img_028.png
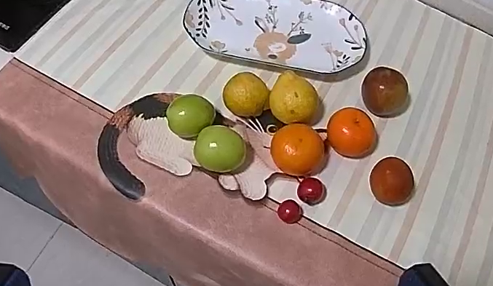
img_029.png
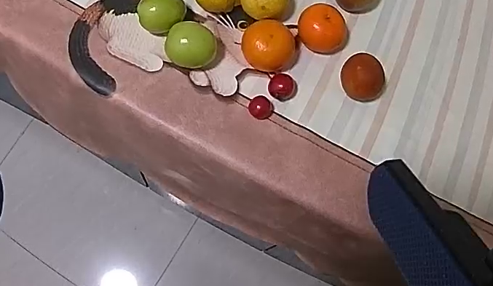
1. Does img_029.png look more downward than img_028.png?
Yes
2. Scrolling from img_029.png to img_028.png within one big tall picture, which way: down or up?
Up
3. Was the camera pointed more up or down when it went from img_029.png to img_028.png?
Up
